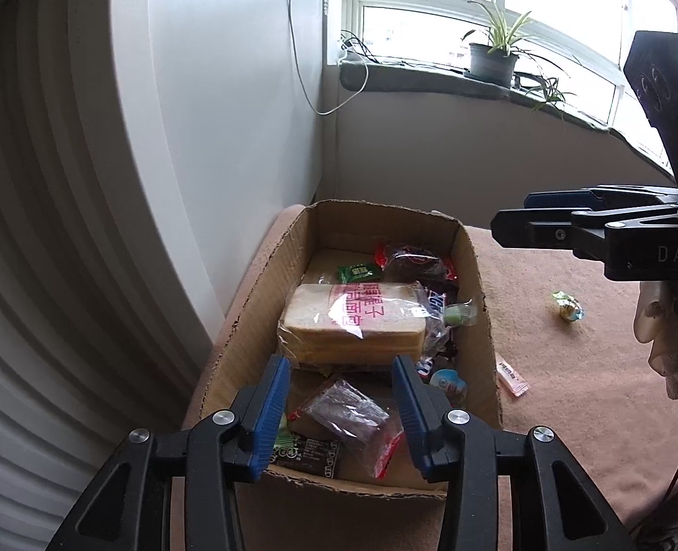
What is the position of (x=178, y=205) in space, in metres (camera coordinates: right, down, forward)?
(-0.111, -0.049, 0.179)

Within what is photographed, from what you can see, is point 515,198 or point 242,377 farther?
point 515,198

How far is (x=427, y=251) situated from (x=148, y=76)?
0.945 feet

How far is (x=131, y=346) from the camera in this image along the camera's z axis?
0.28m

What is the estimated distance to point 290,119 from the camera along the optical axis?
43.2 centimetres

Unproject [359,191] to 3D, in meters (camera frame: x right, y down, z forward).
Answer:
(0.058, -0.243, 0.826)

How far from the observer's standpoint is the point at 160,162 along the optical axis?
14.8cm

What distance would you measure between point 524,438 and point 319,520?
0.15 metres

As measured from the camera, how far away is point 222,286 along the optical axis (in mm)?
275

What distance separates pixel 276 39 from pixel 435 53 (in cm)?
121.4

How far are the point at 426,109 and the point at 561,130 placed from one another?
40.8cm

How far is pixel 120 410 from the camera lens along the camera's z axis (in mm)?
251

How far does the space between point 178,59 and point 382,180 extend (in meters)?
0.70

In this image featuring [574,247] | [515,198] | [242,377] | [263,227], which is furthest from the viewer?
[515,198]

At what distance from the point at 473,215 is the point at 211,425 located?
0.89m

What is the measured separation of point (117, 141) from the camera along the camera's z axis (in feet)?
0.37

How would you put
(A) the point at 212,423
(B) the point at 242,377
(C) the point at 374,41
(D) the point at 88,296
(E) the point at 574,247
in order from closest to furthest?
(A) the point at 212,423, (E) the point at 574,247, (B) the point at 242,377, (D) the point at 88,296, (C) the point at 374,41

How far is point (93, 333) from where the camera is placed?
8.68 inches

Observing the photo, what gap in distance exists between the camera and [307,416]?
0.598ft

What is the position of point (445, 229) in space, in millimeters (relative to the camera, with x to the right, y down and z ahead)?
(112, -50, 296)

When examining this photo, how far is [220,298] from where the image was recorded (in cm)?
27.0

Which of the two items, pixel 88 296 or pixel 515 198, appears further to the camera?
pixel 515 198

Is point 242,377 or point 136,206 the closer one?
point 136,206
